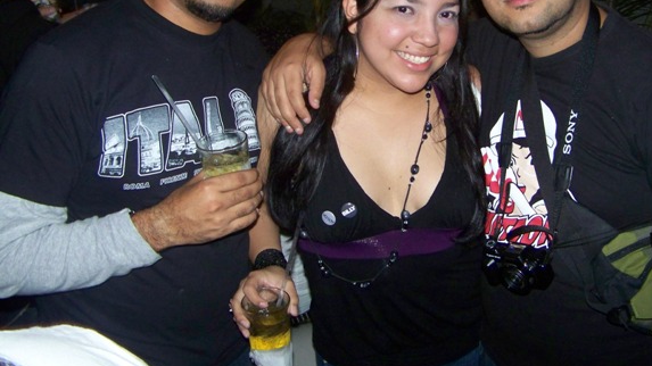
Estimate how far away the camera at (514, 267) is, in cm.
113.0
